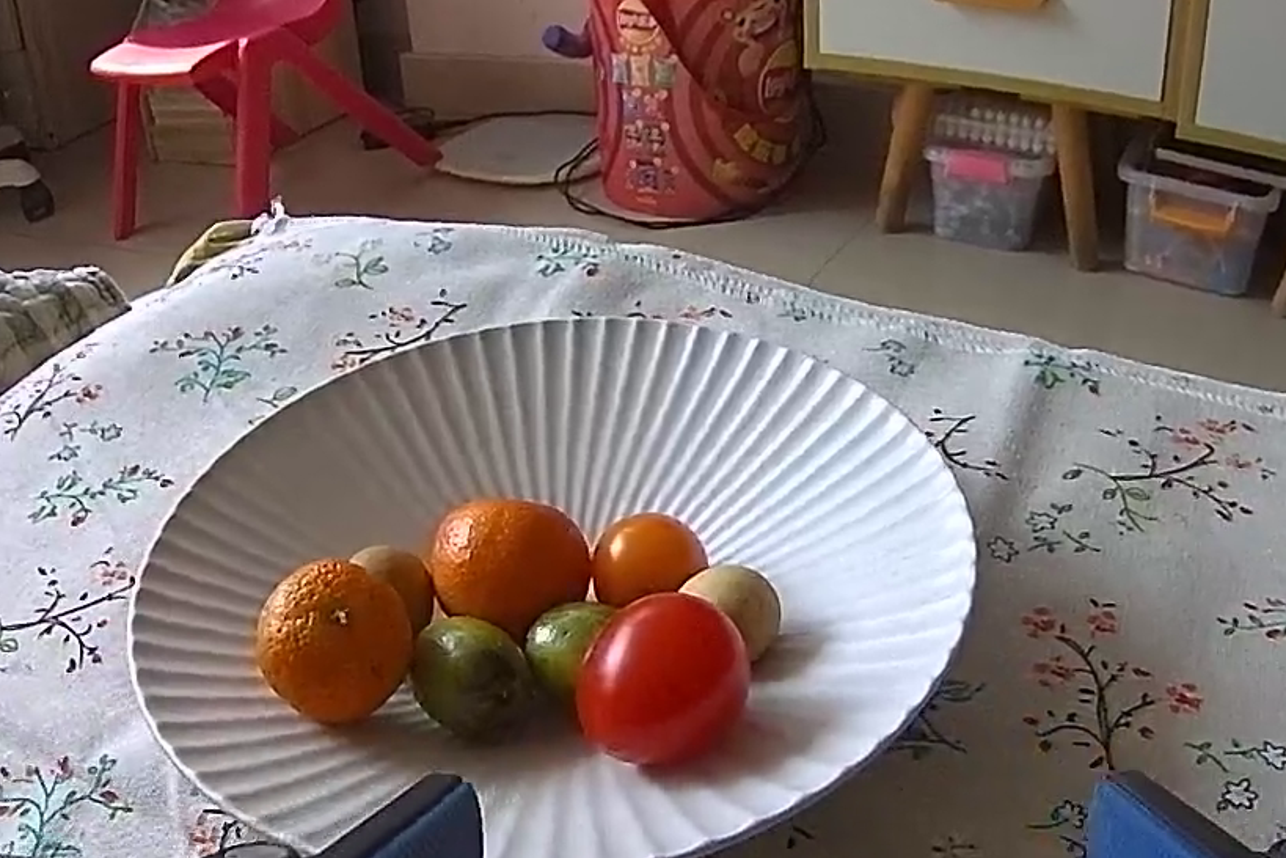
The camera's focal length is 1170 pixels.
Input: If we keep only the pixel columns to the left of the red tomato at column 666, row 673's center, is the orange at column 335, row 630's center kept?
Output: yes
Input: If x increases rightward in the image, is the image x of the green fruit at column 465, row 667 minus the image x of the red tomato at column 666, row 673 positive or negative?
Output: negative
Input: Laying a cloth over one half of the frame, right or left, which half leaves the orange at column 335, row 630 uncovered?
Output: right
